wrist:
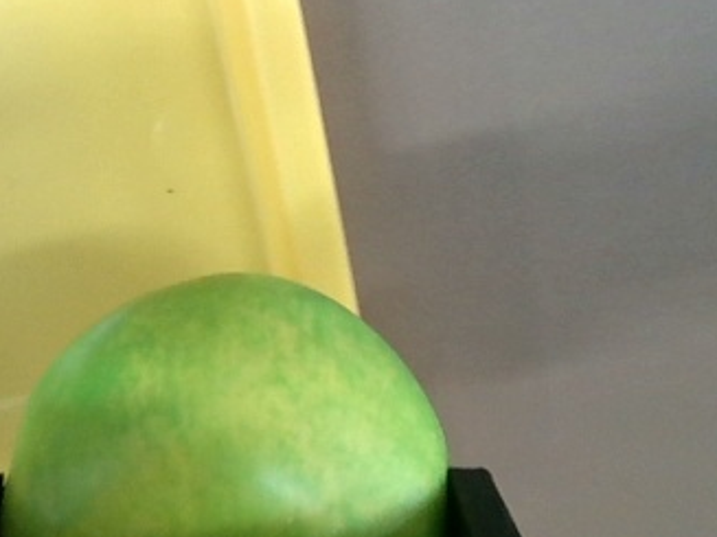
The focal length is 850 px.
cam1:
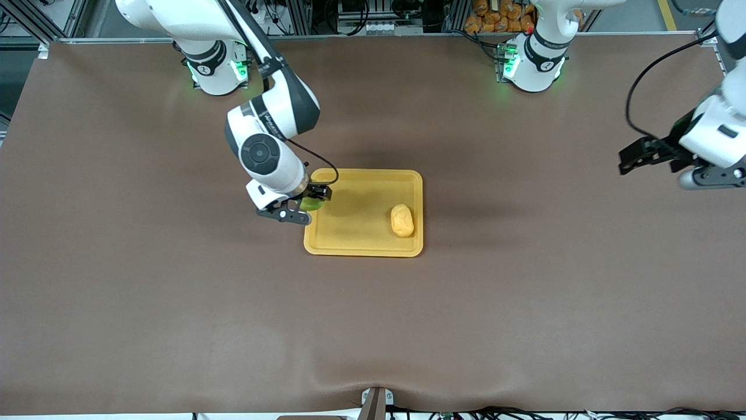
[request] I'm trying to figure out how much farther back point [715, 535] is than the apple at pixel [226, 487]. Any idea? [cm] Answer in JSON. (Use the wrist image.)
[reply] {"value_cm": 20.1}
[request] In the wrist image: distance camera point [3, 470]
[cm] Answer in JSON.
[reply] {"value_cm": 28.8}
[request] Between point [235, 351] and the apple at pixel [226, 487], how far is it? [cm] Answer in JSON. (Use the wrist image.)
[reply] {"value_cm": 2.1}
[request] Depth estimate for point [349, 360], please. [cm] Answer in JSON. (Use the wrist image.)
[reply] {"value_cm": 14.3}
